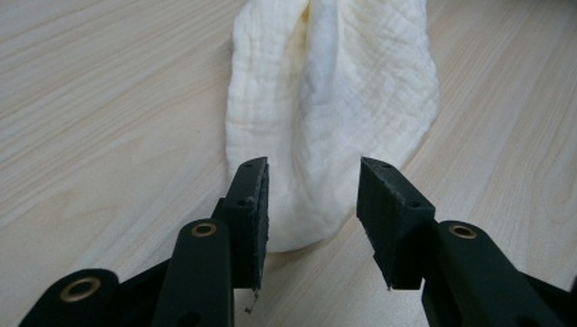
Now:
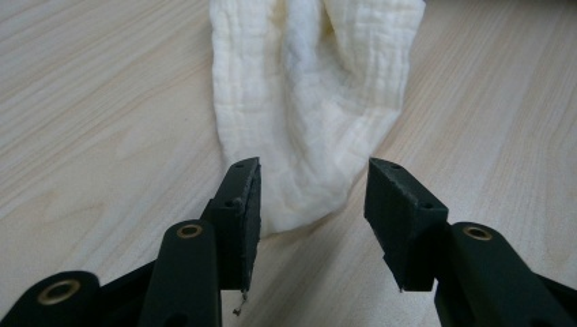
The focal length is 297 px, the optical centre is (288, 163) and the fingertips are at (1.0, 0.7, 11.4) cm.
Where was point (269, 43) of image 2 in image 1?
[283, 70]
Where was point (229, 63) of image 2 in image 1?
[245, 84]
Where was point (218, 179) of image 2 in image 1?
[225, 189]
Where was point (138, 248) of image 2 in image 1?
[147, 249]
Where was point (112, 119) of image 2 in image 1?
[129, 126]
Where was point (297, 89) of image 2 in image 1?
[307, 118]
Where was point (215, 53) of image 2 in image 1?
[233, 73]
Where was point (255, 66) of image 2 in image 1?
[269, 90]
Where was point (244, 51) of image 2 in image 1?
[261, 74]
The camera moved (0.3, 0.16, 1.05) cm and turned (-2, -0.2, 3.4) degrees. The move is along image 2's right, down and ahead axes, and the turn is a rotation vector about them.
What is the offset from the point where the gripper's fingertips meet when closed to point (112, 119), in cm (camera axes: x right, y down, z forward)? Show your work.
Same point in image 1: (129, 126)
Lens distortion: small, but the shift is too small to rely on once the turn is undone
Depth ~ 14.4 cm
Right of the camera = (x - centre x) * depth / focal length = (112 - 288) * 14.4 / 297 = -8.5 cm
Down from the camera = (y - centre y) * depth / focal length = (119 - 163) * 14.4 / 297 = -2.1 cm
From the fingertips = (right, down, depth) - fingertips = (-8.5, -2.1, 14.4) - (1.0, 0.7, 11.4) = (-9.5, -2.8, 3.0) cm
Would the fingertips close on that exact spot? no
